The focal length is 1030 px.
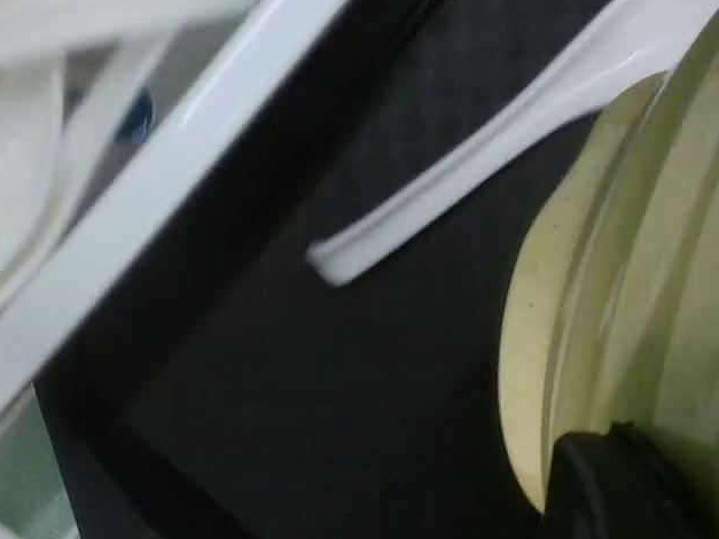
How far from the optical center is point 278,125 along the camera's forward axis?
11.98 inches

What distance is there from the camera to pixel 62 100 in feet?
0.930

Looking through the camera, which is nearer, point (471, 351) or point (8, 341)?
point (8, 341)

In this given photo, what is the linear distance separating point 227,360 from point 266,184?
54 millimetres

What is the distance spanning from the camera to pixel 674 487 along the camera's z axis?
0.107m

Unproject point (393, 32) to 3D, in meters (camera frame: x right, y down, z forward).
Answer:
(0.010, -0.069, 0.302)

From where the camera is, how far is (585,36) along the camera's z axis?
30.5cm

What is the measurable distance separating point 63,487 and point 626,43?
212mm

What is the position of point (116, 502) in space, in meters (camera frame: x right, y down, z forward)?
(-0.074, 0.071, 0.310)

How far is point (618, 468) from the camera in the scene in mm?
110

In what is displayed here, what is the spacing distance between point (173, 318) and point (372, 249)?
0.063 meters

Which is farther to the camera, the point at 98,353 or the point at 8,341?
the point at 98,353

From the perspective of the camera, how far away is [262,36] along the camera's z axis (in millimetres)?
215

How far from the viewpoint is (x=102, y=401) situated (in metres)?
0.309

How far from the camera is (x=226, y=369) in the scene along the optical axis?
309mm

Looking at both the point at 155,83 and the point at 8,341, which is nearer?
the point at 8,341

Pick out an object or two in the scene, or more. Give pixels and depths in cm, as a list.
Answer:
- white spoon [534,117]: 30.5 cm

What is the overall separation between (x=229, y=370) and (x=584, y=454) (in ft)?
0.675
